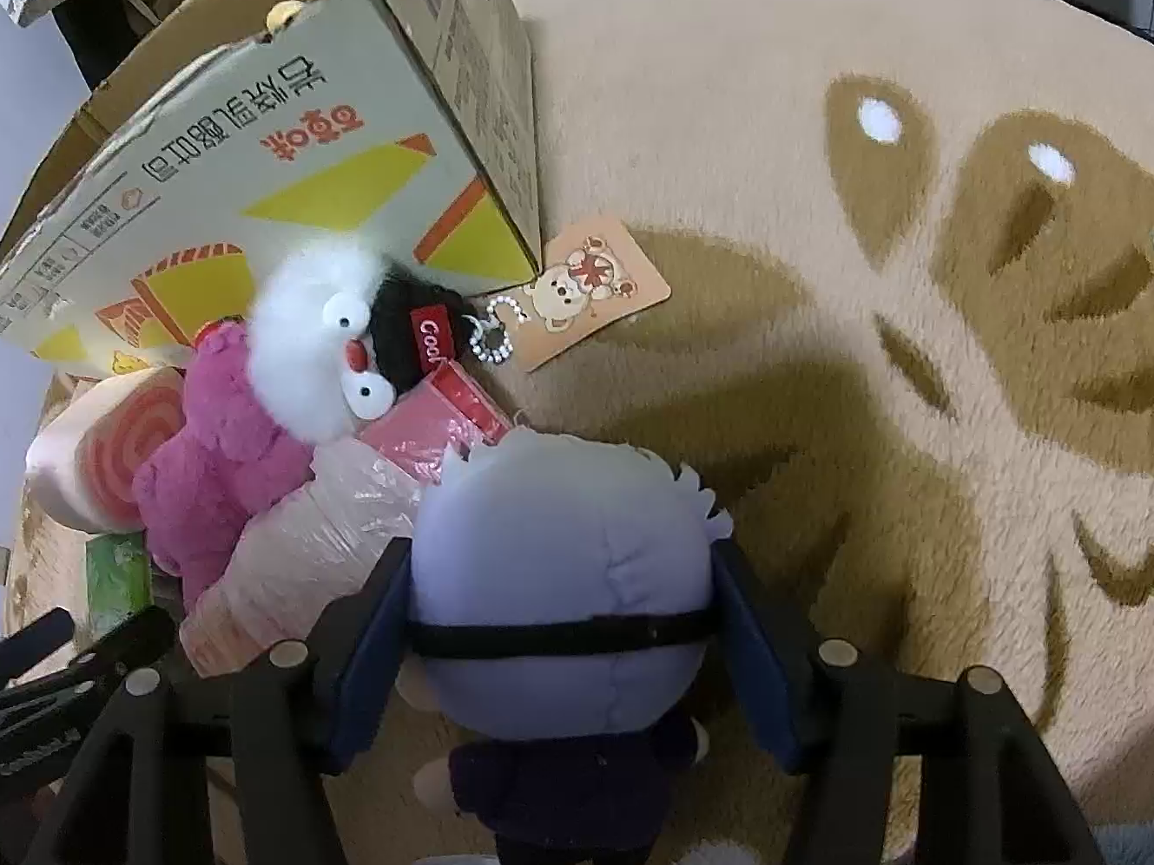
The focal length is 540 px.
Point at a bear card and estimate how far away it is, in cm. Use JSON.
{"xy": [596, 278], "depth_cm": 16.3}
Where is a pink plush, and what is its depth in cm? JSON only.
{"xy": [229, 462], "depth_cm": 14.8}
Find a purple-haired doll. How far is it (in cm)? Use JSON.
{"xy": [544, 537], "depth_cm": 9.6}
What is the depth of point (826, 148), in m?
0.16
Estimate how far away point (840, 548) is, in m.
0.12
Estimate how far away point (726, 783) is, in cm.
10.7
